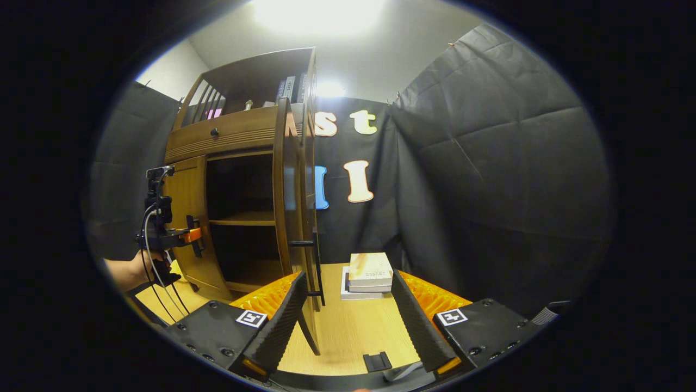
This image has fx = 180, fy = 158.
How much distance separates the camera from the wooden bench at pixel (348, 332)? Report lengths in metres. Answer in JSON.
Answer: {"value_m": 0.382}
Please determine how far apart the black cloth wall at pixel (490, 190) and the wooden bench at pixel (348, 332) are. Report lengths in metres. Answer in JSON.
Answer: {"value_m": 0.684}
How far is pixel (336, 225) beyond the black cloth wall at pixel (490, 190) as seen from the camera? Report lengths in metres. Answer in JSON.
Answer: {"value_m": 0.729}
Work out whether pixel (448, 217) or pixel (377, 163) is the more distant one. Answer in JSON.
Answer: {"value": "pixel (377, 163)"}
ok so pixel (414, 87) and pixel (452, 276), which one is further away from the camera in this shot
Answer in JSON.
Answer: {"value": "pixel (414, 87)"}
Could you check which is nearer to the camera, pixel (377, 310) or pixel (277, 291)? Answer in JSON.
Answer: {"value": "pixel (277, 291)"}
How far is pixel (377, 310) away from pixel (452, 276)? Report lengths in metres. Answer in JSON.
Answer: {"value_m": 0.412}
